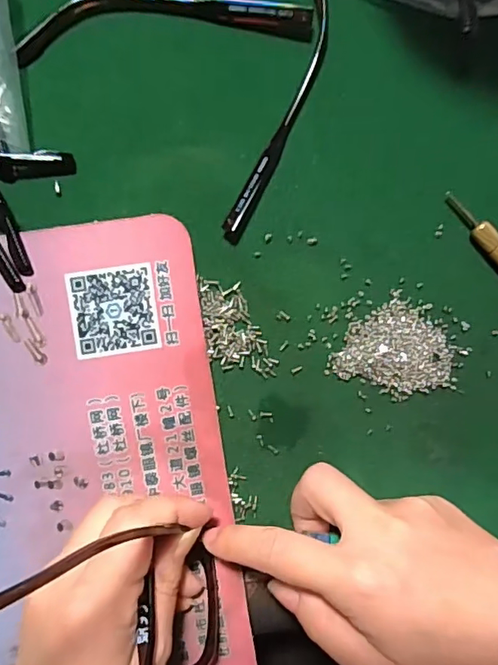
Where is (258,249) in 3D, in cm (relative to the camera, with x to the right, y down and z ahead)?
(0.5, -3.8, 24.7)

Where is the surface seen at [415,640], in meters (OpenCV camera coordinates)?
(0.059, 0.108, 0.168)

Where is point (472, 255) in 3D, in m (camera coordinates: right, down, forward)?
(0.107, -0.035, 0.250)

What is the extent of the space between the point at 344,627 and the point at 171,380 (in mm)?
128

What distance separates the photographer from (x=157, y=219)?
0.796 feet

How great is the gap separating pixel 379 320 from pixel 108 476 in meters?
0.148

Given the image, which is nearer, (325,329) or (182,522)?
(182,522)

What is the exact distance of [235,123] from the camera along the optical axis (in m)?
0.246

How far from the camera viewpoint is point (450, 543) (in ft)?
0.618

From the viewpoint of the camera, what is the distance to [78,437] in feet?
0.776

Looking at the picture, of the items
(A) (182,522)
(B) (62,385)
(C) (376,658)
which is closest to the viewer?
(C) (376,658)

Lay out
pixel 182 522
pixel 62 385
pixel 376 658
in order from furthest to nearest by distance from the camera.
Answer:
pixel 62 385, pixel 182 522, pixel 376 658

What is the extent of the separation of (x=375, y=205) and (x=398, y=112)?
43mm

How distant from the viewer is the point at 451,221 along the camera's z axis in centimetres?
25.0

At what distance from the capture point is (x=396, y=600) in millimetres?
172

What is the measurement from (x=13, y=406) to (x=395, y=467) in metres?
0.183

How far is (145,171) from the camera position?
246mm

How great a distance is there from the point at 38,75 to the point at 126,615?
23.1 cm

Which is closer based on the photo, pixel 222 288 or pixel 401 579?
pixel 401 579

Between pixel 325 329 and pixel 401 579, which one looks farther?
pixel 325 329

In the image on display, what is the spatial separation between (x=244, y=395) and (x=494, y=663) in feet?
0.473

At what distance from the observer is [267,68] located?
0.808 ft

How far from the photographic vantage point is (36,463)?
235 millimetres
